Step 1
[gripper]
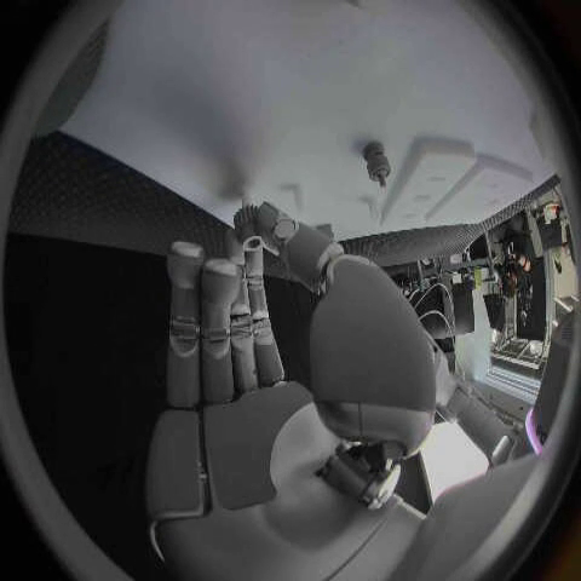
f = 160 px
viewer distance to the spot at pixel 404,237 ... 250 mm
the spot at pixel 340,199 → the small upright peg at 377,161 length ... 58 mm
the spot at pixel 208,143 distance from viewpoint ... 65 mm
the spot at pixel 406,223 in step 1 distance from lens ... 177 mm
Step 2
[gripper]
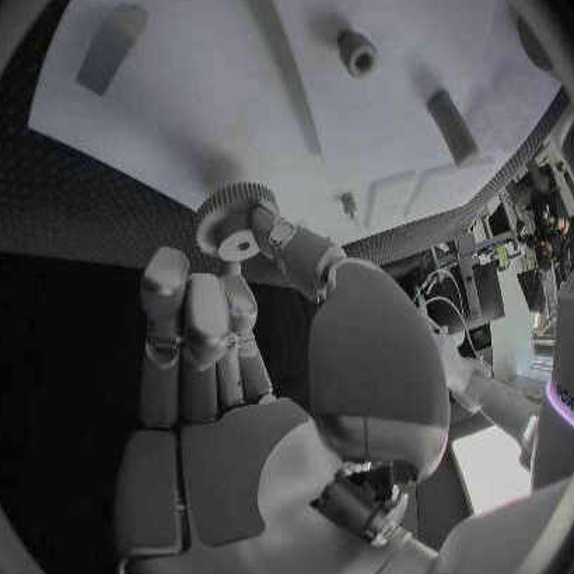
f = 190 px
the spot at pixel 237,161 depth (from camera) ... 117 mm
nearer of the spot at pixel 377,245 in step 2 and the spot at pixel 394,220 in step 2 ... the spot at pixel 394,220 in step 2
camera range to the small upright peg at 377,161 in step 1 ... 74 mm
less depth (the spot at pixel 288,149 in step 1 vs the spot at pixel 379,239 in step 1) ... the spot at pixel 288,149 in step 1
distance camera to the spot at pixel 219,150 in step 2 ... 103 mm
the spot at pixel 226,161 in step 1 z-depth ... 80 mm
